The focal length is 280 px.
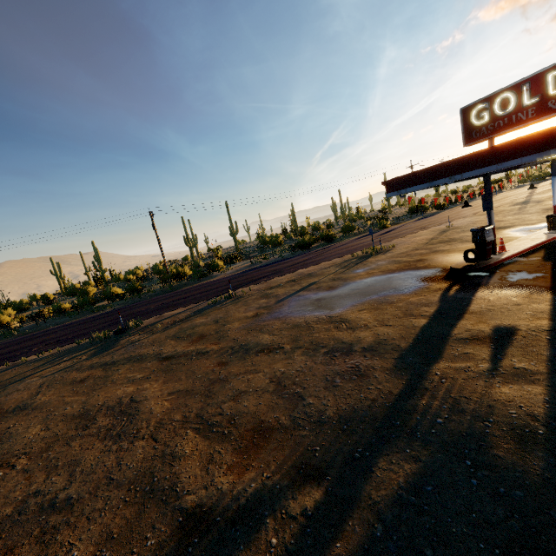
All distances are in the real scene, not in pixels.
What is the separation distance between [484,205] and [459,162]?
14.4 ft

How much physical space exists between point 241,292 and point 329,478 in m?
14.8

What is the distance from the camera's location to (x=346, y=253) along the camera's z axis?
23875 mm

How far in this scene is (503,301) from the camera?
8.74 metres

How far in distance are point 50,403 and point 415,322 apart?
12126 millimetres

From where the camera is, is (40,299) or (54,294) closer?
(40,299)

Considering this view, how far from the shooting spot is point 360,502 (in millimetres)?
3877

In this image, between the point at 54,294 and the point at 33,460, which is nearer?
the point at 33,460

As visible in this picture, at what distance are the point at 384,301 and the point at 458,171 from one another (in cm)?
557

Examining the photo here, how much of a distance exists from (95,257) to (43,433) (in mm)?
49604

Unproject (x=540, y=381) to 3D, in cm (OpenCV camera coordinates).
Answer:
(488, 193, 516)

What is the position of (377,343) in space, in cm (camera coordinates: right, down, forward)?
(283, 187, 791)

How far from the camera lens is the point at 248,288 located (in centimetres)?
1905

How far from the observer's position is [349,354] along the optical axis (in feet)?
25.3

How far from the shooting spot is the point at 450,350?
6.80m

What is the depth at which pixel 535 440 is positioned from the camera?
13.4ft

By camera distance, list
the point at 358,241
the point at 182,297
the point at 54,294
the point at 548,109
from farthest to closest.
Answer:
1. the point at 54,294
2. the point at 358,241
3. the point at 182,297
4. the point at 548,109

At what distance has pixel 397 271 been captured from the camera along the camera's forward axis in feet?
49.7

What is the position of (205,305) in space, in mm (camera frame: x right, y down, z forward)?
(-4513, 1703, 17297)

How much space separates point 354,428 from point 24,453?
7986mm

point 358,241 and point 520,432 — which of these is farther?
point 358,241

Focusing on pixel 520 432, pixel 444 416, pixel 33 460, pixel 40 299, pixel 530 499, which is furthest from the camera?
pixel 40 299

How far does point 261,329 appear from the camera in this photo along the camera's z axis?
1130 cm
